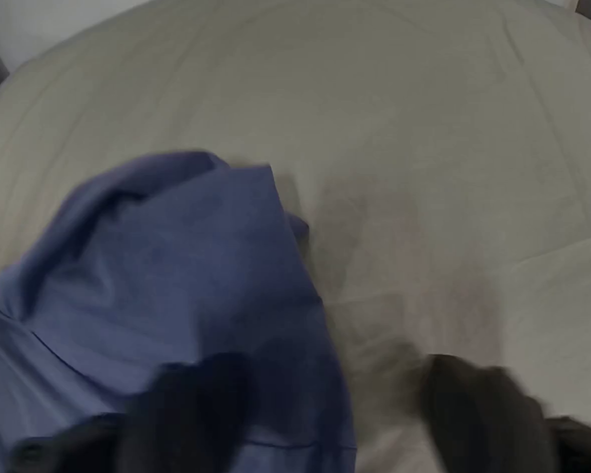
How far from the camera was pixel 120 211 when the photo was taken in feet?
0.485

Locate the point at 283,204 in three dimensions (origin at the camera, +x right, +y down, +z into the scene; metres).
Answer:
(-0.006, -0.015, 0.132)

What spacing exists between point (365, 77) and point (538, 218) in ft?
0.466

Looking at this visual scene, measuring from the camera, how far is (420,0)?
0.256 m

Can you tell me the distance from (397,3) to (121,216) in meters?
0.359

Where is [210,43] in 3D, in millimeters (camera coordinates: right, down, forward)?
(-94, -193, 240)

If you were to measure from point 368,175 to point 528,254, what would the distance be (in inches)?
3.44

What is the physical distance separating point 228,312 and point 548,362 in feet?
0.453

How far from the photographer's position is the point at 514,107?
0.469 ft

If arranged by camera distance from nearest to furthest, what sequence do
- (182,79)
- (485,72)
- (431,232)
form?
(431,232) → (485,72) → (182,79)

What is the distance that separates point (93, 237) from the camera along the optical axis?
14.5 cm

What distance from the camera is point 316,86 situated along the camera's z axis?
173mm

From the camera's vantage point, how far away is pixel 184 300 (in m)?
0.117

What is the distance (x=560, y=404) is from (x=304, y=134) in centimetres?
18.6

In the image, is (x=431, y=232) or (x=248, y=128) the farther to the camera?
(x=248, y=128)

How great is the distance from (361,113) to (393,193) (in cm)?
6.1

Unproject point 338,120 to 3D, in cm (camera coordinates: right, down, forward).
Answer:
(2.4, -6.7, 15.4)

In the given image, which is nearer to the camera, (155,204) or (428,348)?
(428,348)

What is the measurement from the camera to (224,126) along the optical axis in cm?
16.6

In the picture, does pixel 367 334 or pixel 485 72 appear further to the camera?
pixel 485 72

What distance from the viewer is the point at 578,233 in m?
0.098

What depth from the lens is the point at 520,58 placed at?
0.172m

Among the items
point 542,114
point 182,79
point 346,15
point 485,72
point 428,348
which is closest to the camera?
point 428,348
